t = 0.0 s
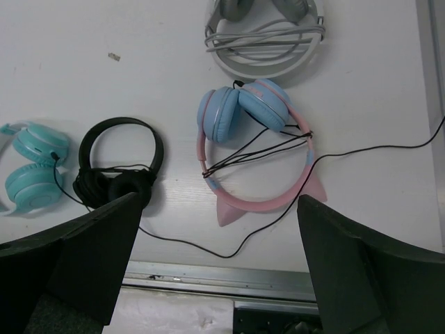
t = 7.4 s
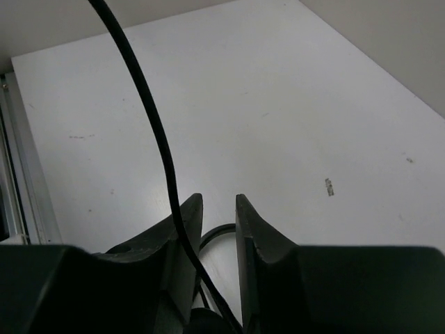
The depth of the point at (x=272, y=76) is fifty-six centimetres.
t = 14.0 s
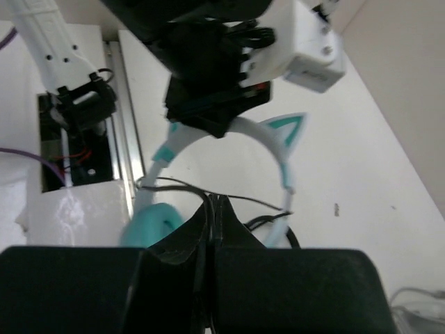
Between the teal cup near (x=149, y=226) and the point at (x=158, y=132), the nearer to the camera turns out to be the teal cup near (x=149, y=226).
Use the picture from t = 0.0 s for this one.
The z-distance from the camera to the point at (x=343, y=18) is forty-seven centimetres.
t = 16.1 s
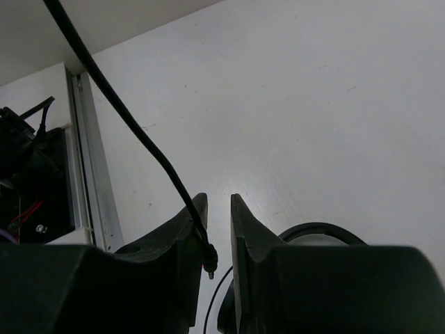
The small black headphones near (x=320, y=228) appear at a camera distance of twenty-eight centimetres.
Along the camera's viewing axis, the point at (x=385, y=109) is thirty-seven centimetres out.
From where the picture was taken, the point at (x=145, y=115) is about forty-five centimetres away.
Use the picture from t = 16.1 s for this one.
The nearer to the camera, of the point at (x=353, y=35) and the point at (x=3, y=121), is the point at (x=3, y=121).
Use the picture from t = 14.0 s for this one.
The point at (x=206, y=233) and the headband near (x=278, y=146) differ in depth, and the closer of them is the point at (x=206, y=233).
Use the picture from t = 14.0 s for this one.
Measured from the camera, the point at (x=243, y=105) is twenty-four centimetres away.
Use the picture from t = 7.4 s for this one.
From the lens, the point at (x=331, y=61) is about sixty centimetres away.
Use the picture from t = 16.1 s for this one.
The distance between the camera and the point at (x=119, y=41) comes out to fifty-seven centimetres.
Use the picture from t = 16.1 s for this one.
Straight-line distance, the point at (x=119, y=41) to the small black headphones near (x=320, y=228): fifty-five centimetres.
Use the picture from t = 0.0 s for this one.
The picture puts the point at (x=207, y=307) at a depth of forty-two centimetres.
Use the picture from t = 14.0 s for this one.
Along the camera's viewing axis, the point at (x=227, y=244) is eight centimetres out.
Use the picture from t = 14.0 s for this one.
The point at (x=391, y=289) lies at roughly fifty-five centimetres from the camera.
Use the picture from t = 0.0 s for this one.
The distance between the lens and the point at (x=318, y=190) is forty-one centimetres.
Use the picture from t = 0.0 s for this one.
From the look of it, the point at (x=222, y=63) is forty-four centimetres from the camera.
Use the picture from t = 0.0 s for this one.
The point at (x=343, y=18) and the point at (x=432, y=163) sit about twenty-eight centimetres from each other.
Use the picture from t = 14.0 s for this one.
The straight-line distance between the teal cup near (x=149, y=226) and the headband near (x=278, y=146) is sixteen centimetres.
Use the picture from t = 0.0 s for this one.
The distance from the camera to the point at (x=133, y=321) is forty-three centimetres.
